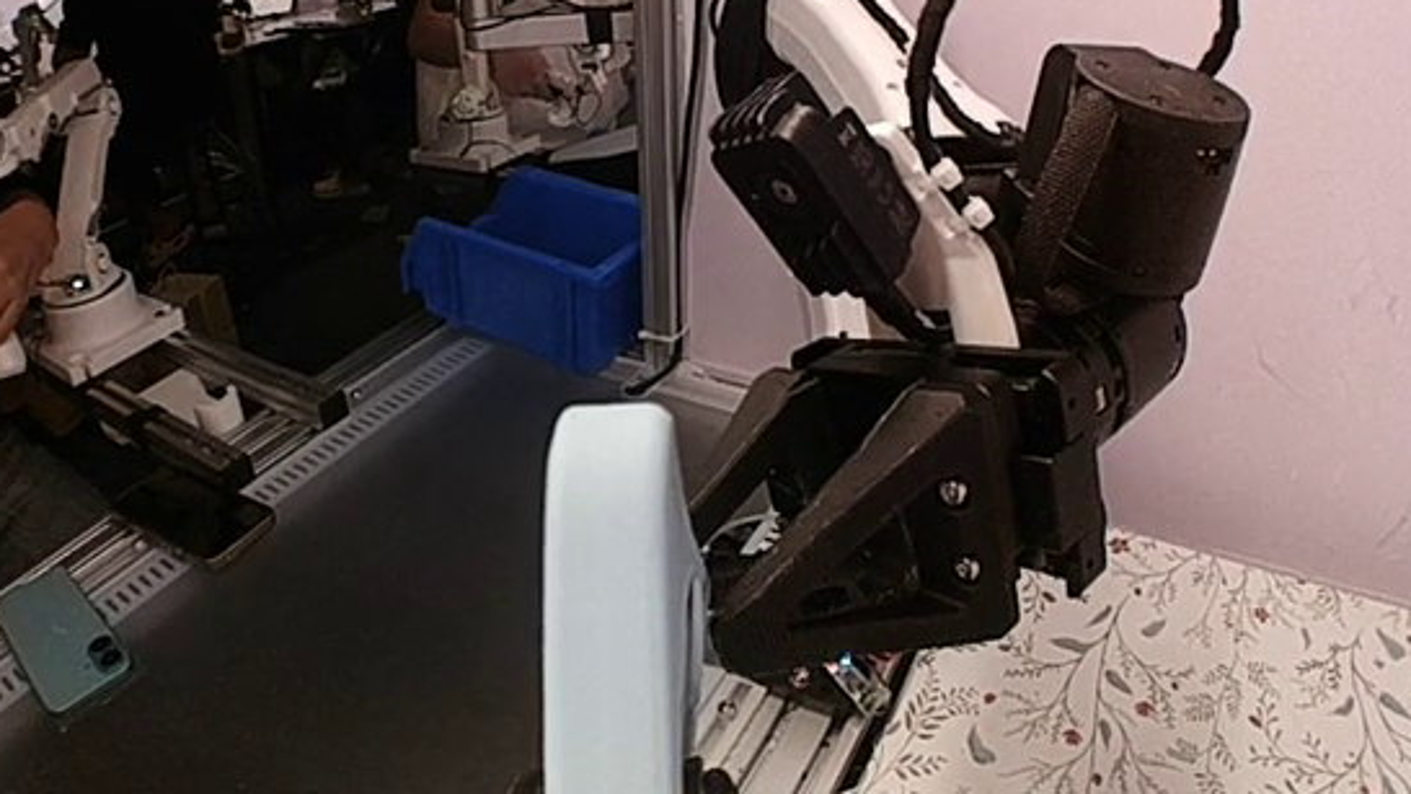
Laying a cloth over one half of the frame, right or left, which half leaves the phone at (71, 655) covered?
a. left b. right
a
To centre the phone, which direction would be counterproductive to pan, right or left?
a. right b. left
a
